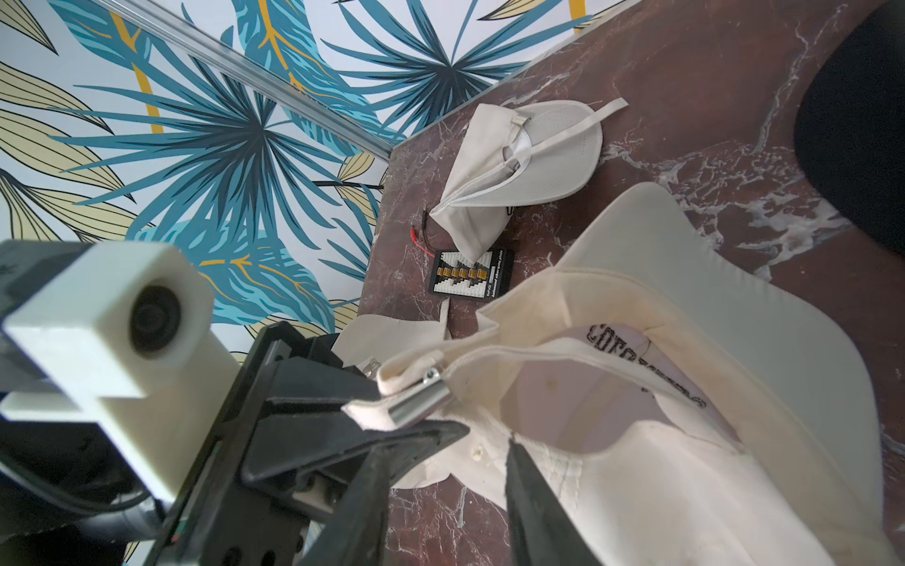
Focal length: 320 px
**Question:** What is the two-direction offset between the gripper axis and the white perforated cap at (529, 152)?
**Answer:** It needs 9.8 cm right and 4.4 cm up.

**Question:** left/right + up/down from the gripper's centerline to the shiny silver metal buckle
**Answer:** Move 0.9 cm left and 0.3 cm up to align with the shiny silver metal buckle.

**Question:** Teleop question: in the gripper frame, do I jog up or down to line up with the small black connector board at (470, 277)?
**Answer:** In the gripper's own frame, pointing straight at the small black connector board at (470, 277) requires the gripper to move down.

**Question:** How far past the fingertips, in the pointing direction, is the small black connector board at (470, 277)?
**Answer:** 32.8 cm forward.

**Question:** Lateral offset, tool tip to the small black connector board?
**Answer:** Something like 3.2 cm right.

